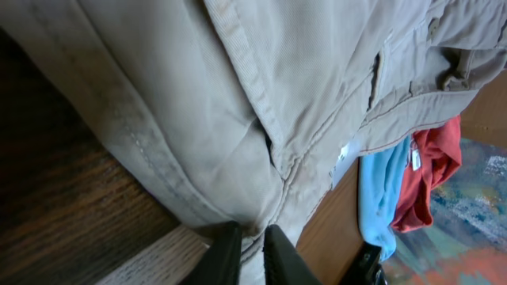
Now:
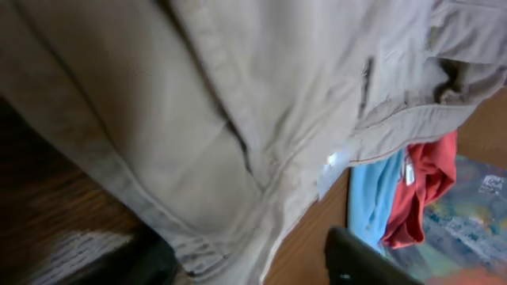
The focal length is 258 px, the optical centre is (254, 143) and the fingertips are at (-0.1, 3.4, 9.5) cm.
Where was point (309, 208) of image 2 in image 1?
[324, 197]
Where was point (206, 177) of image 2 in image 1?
[237, 174]
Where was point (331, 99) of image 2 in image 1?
[343, 95]
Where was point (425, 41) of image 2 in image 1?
[427, 32]
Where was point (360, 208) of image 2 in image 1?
[370, 195]
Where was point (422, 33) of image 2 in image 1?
[424, 25]
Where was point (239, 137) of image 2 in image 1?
[265, 134]
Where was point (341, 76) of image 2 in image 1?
[352, 73]
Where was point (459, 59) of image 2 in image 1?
[460, 47]
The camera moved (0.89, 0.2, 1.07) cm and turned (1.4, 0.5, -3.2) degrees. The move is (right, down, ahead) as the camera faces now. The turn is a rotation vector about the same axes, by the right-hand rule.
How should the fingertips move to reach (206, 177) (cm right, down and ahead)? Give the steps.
Match in image 1: (237, 174)
Lens distortion: small
Corrected for the turn = (237, 174) rotated by (-1.4, -0.5, 3.2) degrees = (233, 179)
Parallax in x = 233 - 206 = 27 px
Pixels from centre = 233 - 254 = -21 px
Depth = (focal length * move right - pixels from centre * move ahead) / parallax = (258 * 0.89 - (-21) * 1.07) / 27 = (229.62 - (-22.47)) / 27 = 252.09 / 27 = 9.3 cm
Right of the camera = (x - centre x) * depth / focal length = (206 - 254) * 9.3 / 258 = -1.7 cm
Down from the camera = (y - centre y) * depth / focal length = (177 - 143) * 9.3 / 258 = 1.2 cm
From the fingertips = (right, down, depth) - fingertips = (-1.7, 1.2, 9.3) - (-0.1, 3.4, 9.5) = (-1.6, -2.2, -0.2) cm
Between the fingers? no
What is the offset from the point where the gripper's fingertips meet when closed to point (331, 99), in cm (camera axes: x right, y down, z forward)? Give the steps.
Match in image 1: (343, 95)
Lens distortion: small
Corrected for the turn = (343, 95) rotated by (-1.4, -0.5, 3.2) degrees = (342, 107)
Parallax in x = 342 - 331 = 11 px
Pixels from centre = 342 - 254 = 88 px
Depth = (focal length * move right - pixels from centre * move ahead) / parallax = (258 * 0.89 - 88 * 1.07) / 11 = (229.62 - 94.16) / 11 = 135.46 / 11 = 12.3 cm
Right of the camera = (x - centre x) * depth / focal length = (331 - 254) * 12.3 / 258 = 3.7 cm
Down from the camera = (y - centre y) * depth / focal length = (99 - 143) * 12.3 / 258 = -2.1 cm
From the fingertips = (right, down, depth) - fingertips = (3.7, -2.1, 12.3) - (-0.1, 3.4, 9.5) = (3.8, -5.5, 2.8) cm
Between the fingers? no
